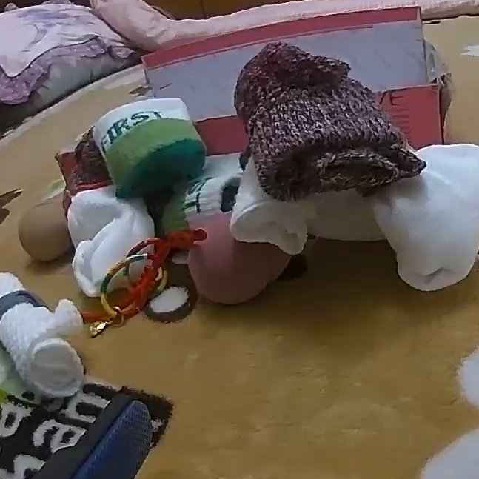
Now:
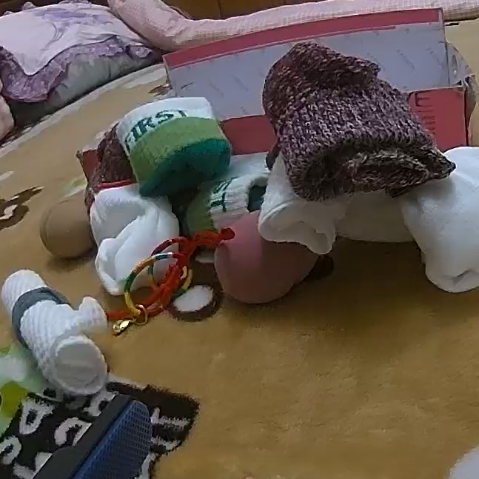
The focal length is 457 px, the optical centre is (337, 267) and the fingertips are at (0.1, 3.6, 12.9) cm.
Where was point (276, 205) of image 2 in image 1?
[247, 205]
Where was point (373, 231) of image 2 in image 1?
[346, 230]
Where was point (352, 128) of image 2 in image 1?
[321, 128]
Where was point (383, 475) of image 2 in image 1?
[354, 475]
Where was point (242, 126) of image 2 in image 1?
[218, 127]
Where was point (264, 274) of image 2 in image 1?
[237, 274]
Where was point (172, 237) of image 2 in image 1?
[147, 238]
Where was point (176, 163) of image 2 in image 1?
[151, 164]
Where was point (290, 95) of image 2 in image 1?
[261, 96]
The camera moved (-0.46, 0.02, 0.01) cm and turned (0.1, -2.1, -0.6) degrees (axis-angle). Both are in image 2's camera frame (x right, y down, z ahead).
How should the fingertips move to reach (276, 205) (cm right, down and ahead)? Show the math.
Same point in image 1: (247, 205)
Lens distortion: too large to triangulate
Depth by eye ~ 16.9 cm
Right of the camera = (x - centre x) * depth / focal length = (276 - 337) * 16.9 / 457 = -2.3 cm
Down from the camera = (y - centre y) * depth / focal length = (205 - 267) * 16.9 / 457 = -2.3 cm
From the fingertips = (right, down, depth) - fingertips = (-2.3, -2.3, 16.9) - (0.1, 3.6, 12.9) = (-2.4, -5.9, 4.0) cm
Would the fingertips close on that exact spot? no
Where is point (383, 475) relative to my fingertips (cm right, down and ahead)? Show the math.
Same point in image 1: (354, 475)
Lens distortion: too large to triangulate
Depth by eye ~ 12.1 cm
Right of the camera ~ 1.3 cm
Down from the camera ~ 6.0 cm
From the fingertips = (right, down, depth) - fingertips = (1.3, 6.0, 12.1) - (0.1, 3.6, 12.9) = (1.2, 2.4, -0.8) cm
Would the fingertips close on that exact spot? no
